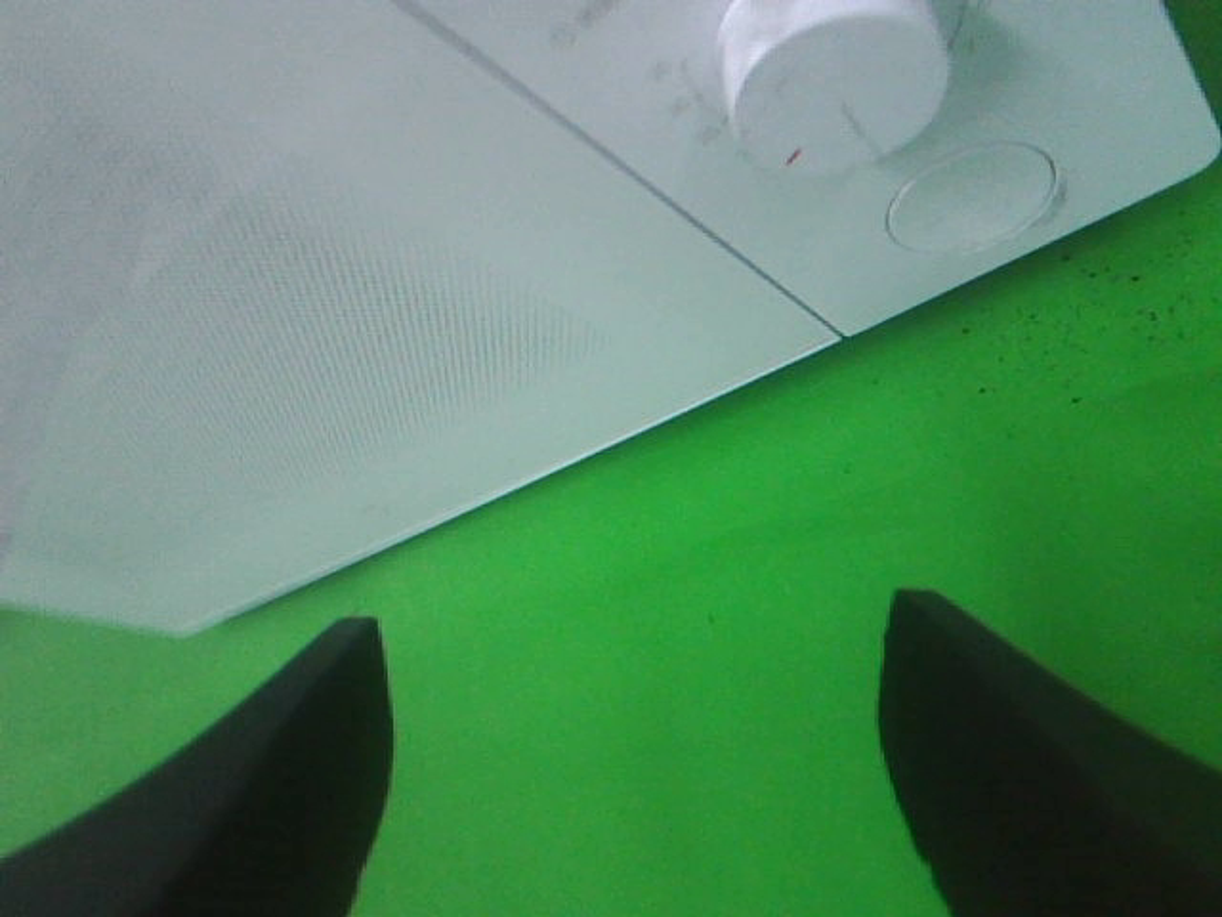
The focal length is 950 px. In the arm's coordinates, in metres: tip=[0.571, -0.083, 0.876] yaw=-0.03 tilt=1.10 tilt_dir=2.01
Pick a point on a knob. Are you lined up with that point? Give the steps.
Knob: pixel (835, 65)
Going straight down, the gripper lands at: (1016, 856)
Gap right in the image ≈ 0.038 m, after correcting for the viewing angle (in raw pixels, the point is left of the landing spot)
Gap up in the image ≈ 0.096 m
Image right, in the arm's axes = (cos(yaw), sin(yaw)) = (cos(-0.03), sin(-0.03)) = (1.000, -0.030)
Image up, in the arm's axes = (-sin(yaw), cos(yaw)) = (0.030, 1.000)
Move = gap right · image right + gap up · image up = 0.038 · (1.000, -0.030) + 0.096 · (0.030, 1.000) = (0.041, 0.095) m
Goal = tip + move = (0.571, -0.083) + (0.041, 0.095) = (0.612, 0.012) m
Length of the move = √(0.041² + 0.095²) = 0.103 m
Lined up (within 0.02 m)? 0.103 ≥ 0.02, so no
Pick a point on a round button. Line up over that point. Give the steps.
Round button: pixel (974, 197)
Going straight down, the gripper lands at: (1016, 856)
Gap right in the image ≈ 0.039 m, after correcting for the viewing angle (in raw pixels, the point is left of the landing spot)
Gap up in the image ≈ 0.116 m
Image right, in the arm's axes = (cos(yaw), sin(yaw)) = (cos(-0.03), sin(-0.03)) = (1.000, -0.030)
Image up, in the arm's axes = (-sin(yaw), cos(yaw)) = (0.030, 1.000)
Move = gap right · image right + gap up · image up = 0.039 · (1.000, -0.030) + 0.116 · (0.030, 1.000) = (0.042, 0.115) m
Goal = tip + move = (0.571, -0.083) + (0.042, 0.115) = (0.613, 0.032) m
Length of the move = √(0.042² + 0.115²) = 0.122 m
Lined up before moving (within 0.02 m)? 0.122 ≥ 0.02, so no
